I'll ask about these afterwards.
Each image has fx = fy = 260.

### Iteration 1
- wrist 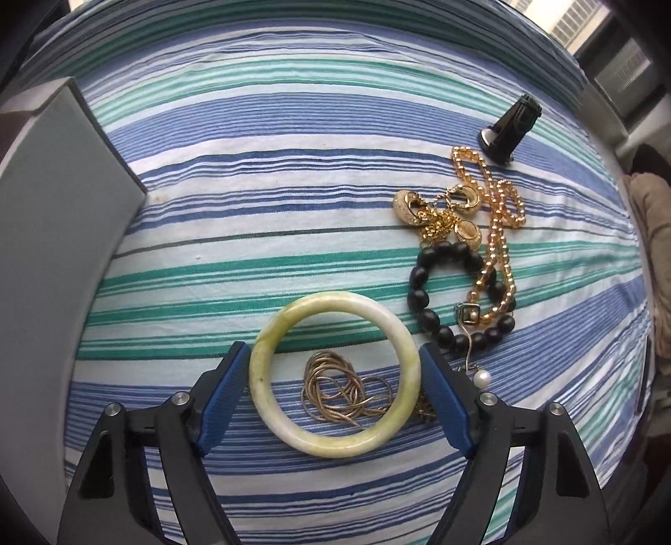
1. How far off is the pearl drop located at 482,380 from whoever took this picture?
12.3 centimetres.
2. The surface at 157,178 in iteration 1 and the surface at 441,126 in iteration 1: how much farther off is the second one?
4.6 centimetres.

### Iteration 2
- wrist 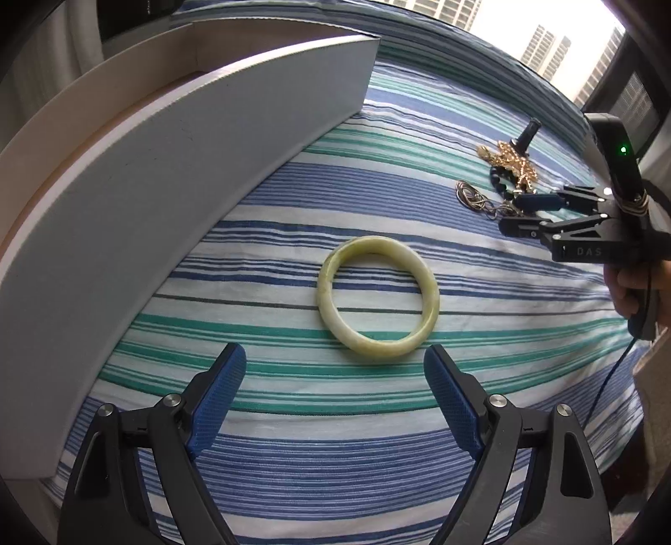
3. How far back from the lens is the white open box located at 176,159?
10.1 centimetres.

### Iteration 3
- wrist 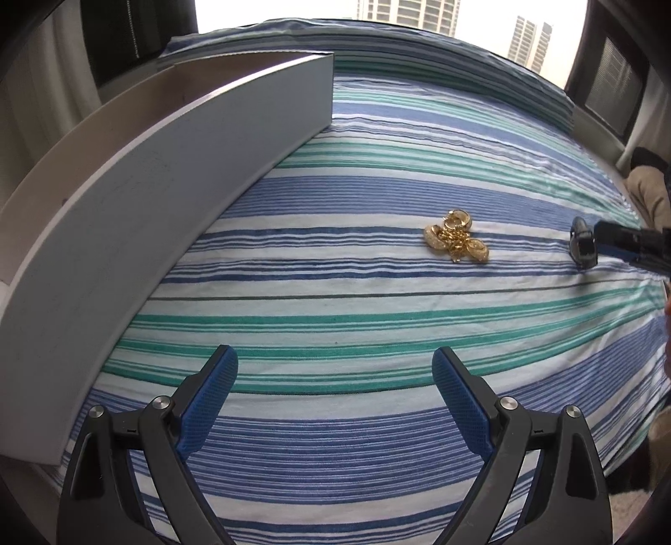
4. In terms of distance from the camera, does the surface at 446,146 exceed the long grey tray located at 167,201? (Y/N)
Y.
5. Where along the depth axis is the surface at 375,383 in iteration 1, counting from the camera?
12.3 centimetres.
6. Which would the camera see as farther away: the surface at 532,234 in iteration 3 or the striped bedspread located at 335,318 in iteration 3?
The surface at 532,234 in iteration 3.
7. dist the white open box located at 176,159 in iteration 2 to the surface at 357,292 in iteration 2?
12.9 centimetres.
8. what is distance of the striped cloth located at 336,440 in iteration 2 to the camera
12.0 centimetres.
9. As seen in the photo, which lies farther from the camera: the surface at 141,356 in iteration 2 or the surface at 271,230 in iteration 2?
The surface at 271,230 in iteration 2.
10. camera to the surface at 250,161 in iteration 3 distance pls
20.2 centimetres.
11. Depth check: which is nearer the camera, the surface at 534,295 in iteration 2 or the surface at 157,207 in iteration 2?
The surface at 157,207 in iteration 2.
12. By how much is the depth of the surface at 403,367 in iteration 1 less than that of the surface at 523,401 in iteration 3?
2.3 centimetres.
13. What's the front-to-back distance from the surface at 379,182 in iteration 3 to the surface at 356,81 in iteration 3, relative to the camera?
16.7 centimetres.
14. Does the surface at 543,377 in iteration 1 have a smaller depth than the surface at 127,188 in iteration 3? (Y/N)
N.
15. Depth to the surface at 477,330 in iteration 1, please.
13.4 centimetres.
